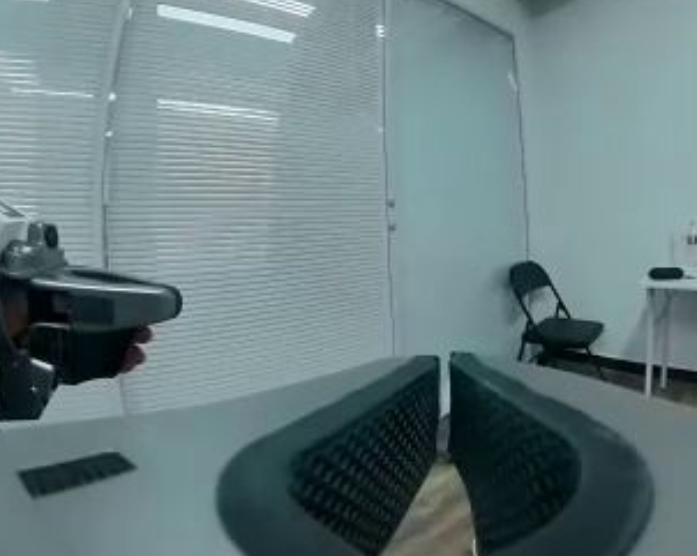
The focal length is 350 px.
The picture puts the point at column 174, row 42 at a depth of 1.1 m.
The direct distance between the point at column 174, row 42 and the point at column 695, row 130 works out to 2.6 m.
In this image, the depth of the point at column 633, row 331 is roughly 1.8 m.
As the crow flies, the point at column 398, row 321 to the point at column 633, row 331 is 1.6 m.
